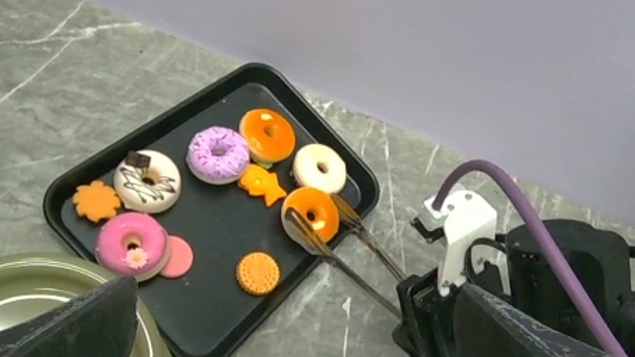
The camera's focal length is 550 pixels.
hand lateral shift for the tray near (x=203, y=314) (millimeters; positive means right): -112
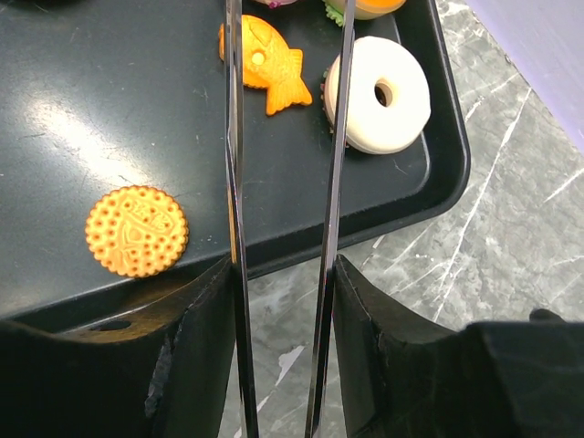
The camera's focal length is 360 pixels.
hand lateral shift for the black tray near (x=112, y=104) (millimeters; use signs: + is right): -94
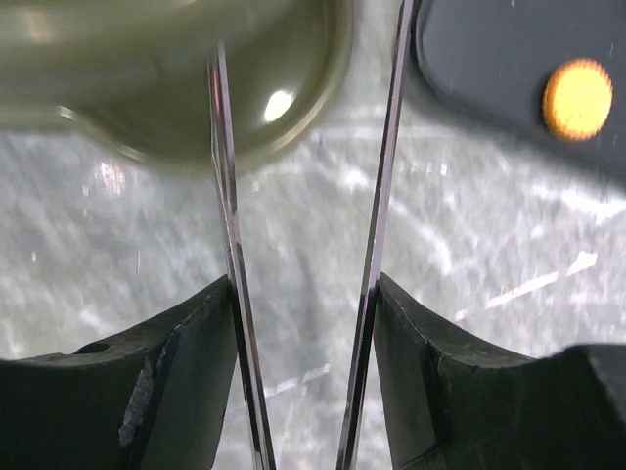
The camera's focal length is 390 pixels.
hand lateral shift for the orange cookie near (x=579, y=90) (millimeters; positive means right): 172
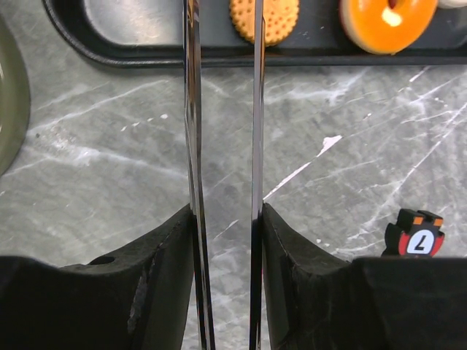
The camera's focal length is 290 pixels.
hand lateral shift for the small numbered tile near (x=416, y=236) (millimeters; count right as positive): 172
